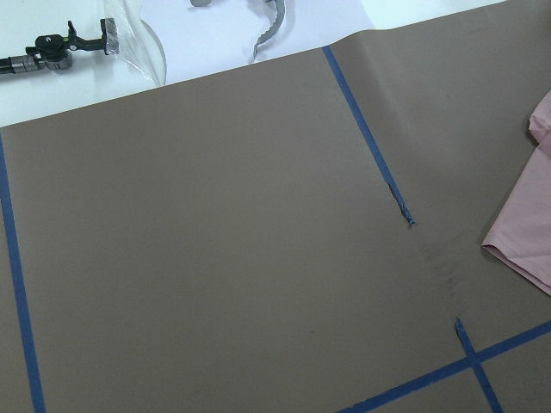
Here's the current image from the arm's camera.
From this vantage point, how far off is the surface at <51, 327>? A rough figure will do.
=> 383 millimetres
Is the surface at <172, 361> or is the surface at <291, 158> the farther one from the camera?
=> The surface at <291, 158>
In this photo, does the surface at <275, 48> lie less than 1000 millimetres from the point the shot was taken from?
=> Yep
